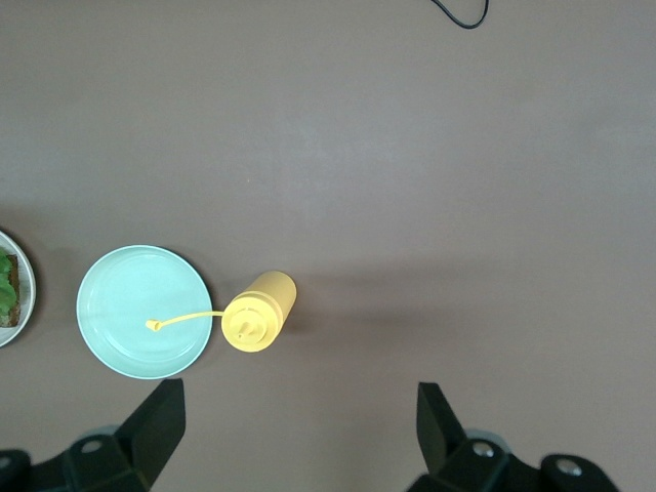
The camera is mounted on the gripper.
| depth reading for the spot at pixel 198,424 | 61.0 cm. |
| sensor-to-spot at pixel 441,97 distance | 55.0 cm. |
| the spot at pixel 332,262 depth from viewpoint | 57.7 cm. |
